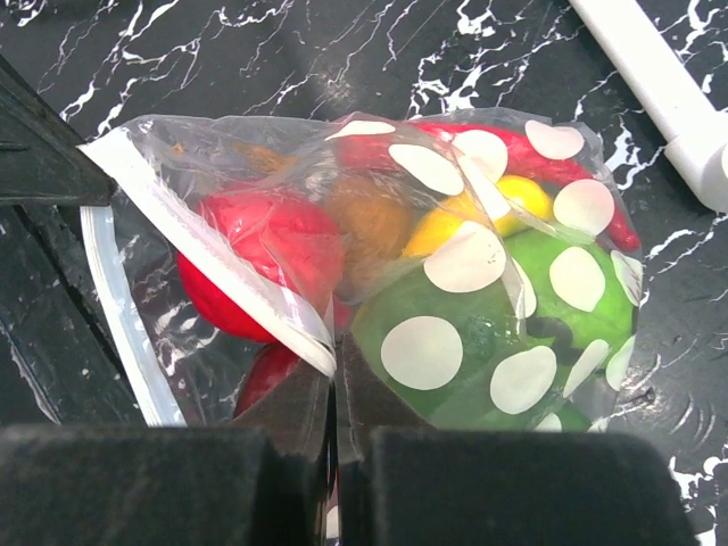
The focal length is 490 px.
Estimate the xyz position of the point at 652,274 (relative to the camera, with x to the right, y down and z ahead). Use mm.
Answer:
(164, 1, 288)

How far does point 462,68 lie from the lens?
324 millimetres

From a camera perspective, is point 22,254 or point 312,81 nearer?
point 312,81

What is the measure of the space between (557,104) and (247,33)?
22.6 cm

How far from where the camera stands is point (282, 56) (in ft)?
1.163

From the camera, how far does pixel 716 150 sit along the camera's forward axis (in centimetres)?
25.8

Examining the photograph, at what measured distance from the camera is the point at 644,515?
31 millimetres

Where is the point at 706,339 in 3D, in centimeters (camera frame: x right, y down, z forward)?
(18.8, 3.7, 27.8)

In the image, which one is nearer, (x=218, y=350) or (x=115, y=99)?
(x=218, y=350)

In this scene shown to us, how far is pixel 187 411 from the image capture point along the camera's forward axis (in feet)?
1.126

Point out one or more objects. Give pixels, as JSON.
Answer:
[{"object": "red chili", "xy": [528, 165]}]

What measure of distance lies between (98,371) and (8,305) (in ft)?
0.344

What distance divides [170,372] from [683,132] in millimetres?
352

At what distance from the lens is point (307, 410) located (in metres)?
0.087

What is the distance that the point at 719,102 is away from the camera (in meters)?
0.289

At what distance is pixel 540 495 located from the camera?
0.104ft

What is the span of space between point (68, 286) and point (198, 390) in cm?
14.5

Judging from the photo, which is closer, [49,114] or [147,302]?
[49,114]
